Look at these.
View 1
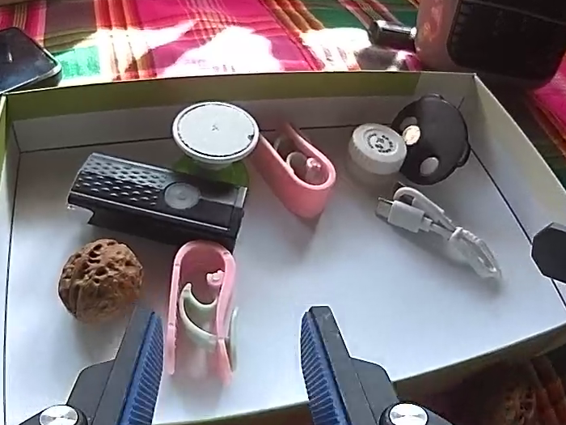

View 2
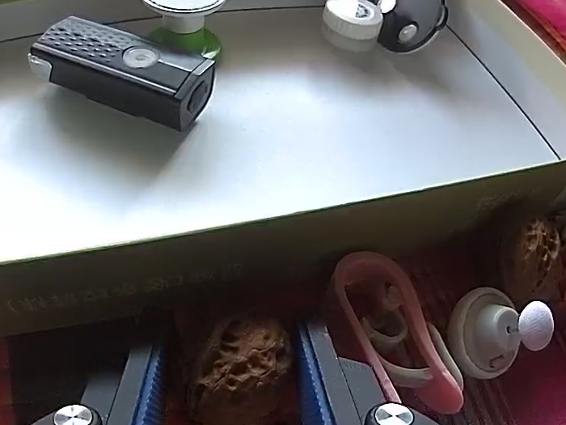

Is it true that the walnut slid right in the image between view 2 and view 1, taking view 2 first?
no
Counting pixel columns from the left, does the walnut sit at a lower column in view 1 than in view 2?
yes
